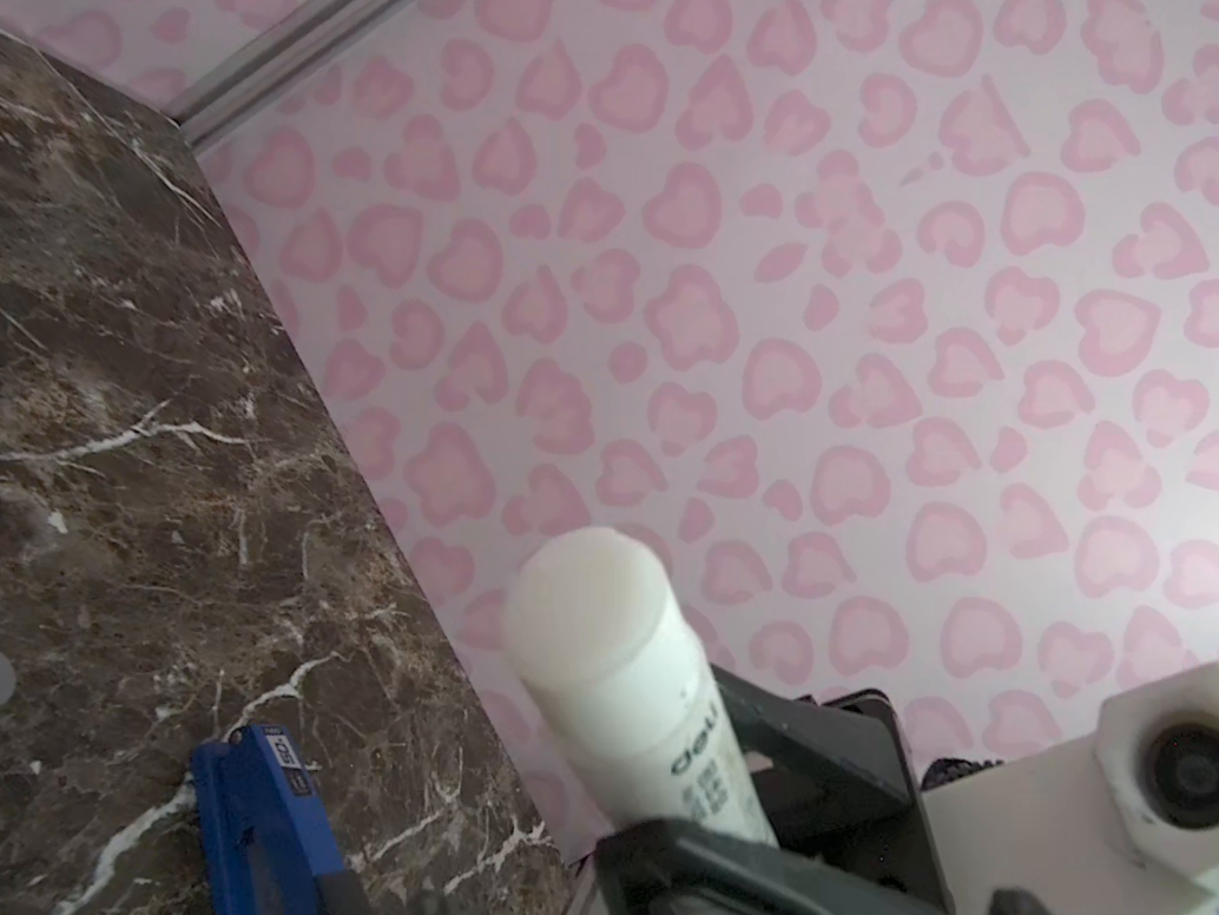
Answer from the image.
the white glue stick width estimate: 2.3 cm
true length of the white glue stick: 4.6 cm
